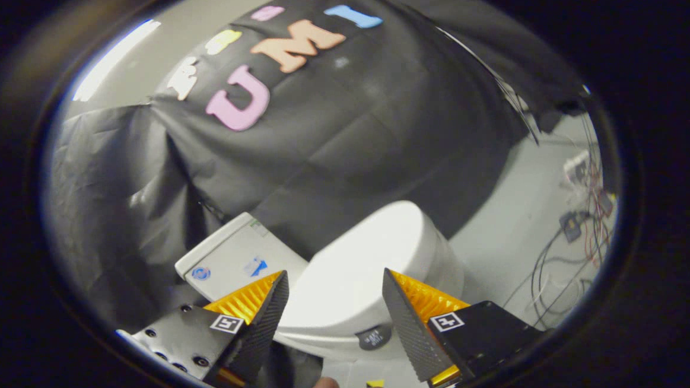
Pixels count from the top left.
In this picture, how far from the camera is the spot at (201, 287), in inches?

about 12.1 inches

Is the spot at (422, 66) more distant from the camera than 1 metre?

no

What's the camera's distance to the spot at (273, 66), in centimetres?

about 60.5 centimetres

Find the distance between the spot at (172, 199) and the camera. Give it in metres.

about 0.612 metres

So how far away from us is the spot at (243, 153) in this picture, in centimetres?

about 73.6 centimetres

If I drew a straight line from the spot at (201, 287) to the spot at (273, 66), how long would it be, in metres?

about 0.915 metres

